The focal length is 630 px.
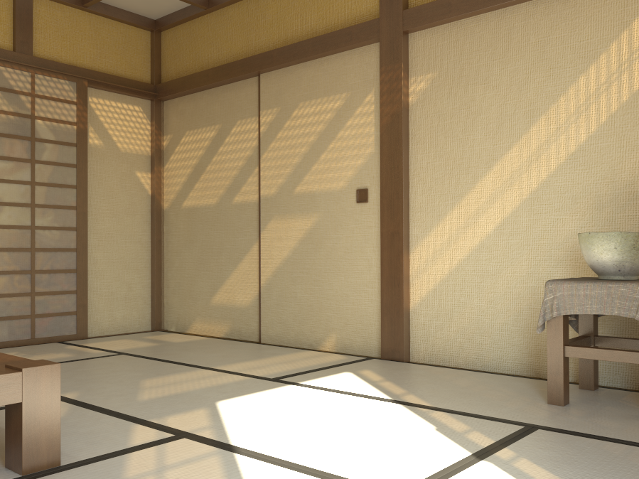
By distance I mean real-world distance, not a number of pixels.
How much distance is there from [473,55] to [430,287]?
4.96 feet

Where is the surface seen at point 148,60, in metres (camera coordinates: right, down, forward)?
(-1.66, -1.74, 6.15)

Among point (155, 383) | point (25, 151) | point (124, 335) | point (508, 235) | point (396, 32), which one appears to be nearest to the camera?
point (155, 383)

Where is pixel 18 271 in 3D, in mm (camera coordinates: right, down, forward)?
(-2408, 259, 5068)

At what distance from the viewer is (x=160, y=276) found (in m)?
6.12

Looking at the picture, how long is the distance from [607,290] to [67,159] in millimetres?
4406

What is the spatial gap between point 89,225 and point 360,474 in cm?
431

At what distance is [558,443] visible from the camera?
2.36m

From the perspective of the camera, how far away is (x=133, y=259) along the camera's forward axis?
19.6 feet

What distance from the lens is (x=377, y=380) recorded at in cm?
357

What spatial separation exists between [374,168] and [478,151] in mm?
809

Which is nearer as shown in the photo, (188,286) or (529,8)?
(529,8)

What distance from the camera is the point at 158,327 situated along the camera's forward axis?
6092mm

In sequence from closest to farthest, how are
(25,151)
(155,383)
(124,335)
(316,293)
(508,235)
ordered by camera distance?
(155,383) < (508,235) < (316,293) < (25,151) < (124,335)

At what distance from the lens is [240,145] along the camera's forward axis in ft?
17.9

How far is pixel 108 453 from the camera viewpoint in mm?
2279

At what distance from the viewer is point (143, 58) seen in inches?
241

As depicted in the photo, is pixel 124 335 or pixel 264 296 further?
pixel 124 335

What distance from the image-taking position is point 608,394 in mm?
3186

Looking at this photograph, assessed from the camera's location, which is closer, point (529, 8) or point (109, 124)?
point (529, 8)

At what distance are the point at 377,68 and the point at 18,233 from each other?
3114 mm

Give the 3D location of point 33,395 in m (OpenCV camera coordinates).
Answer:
(-0.95, 0.52, 2.09)

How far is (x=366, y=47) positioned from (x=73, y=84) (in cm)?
261
